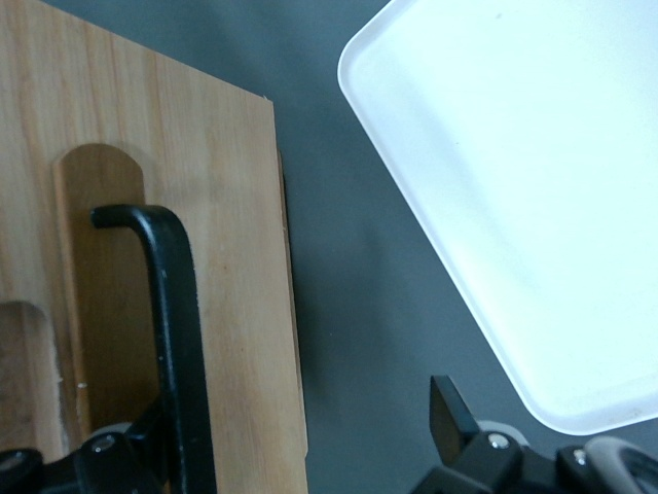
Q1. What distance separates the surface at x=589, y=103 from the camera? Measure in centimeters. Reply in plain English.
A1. The camera is separated from the surface at x=589, y=103 by 29.0 cm.

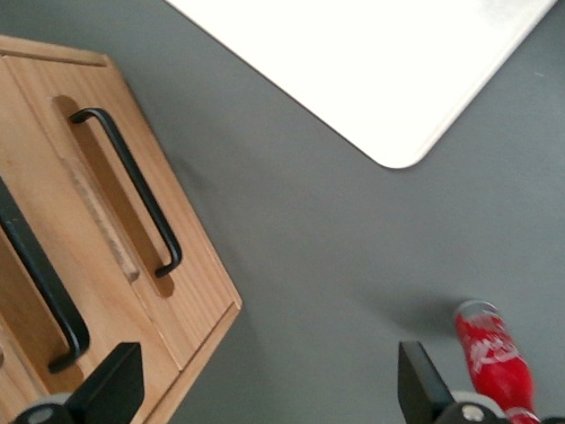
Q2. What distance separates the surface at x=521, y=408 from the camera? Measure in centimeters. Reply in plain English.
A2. The camera is separated from the surface at x=521, y=408 by 34.8 cm.

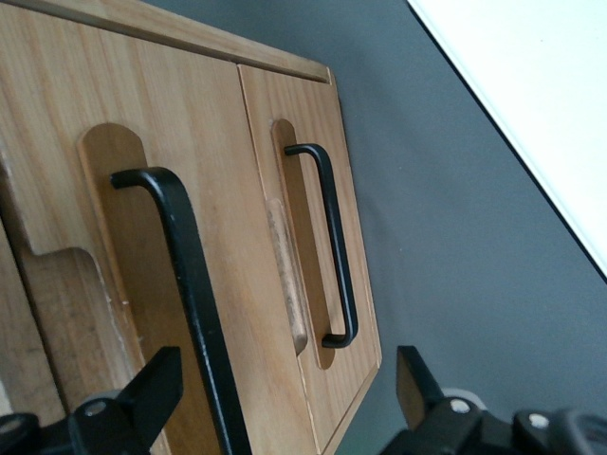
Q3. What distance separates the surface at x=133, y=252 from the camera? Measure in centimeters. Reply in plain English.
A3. The camera is separated from the surface at x=133, y=252 by 16.1 cm.

